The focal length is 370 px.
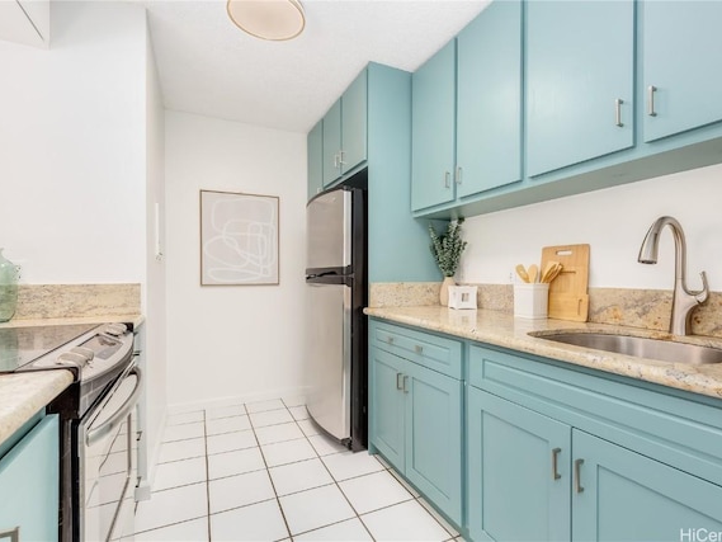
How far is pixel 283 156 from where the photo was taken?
3.39m

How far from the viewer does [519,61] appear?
1.57 metres

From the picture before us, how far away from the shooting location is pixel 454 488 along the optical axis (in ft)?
4.87

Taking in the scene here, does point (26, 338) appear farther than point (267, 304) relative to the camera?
No

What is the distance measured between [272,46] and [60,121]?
113 cm

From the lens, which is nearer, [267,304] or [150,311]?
[150,311]

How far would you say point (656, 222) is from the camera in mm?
1236

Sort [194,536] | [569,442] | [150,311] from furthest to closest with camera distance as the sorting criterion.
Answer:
[150,311]
[194,536]
[569,442]

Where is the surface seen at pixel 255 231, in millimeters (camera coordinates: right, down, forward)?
(-906, -341, 3254)

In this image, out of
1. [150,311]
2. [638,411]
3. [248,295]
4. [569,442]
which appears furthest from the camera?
[248,295]

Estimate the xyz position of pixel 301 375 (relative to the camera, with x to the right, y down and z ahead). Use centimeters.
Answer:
(-54, 95, 340)

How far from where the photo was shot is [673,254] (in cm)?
133

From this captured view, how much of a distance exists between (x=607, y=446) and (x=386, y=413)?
1.29 metres

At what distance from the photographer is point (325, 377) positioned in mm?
2477

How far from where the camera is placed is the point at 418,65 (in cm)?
229

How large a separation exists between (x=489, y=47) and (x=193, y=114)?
2.40 metres

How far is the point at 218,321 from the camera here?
3.16m

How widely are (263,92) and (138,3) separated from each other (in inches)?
36.5

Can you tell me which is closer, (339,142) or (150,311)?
(150,311)

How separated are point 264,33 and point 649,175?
5.98ft

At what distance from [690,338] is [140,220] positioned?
2346 millimetres

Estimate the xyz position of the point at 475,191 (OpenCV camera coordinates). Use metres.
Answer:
(0.58, -0.40, 1.84)

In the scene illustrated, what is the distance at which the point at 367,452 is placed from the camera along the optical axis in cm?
227
